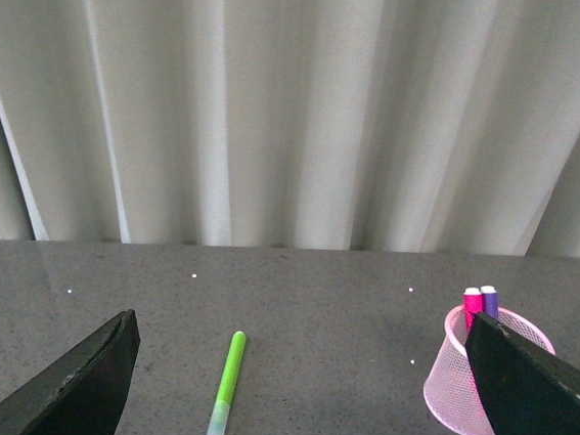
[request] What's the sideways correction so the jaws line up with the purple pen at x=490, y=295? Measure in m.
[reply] right by 0.196 m
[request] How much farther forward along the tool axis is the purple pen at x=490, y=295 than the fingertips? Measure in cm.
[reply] 21.3 cm
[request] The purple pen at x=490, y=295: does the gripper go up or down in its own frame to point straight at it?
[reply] down
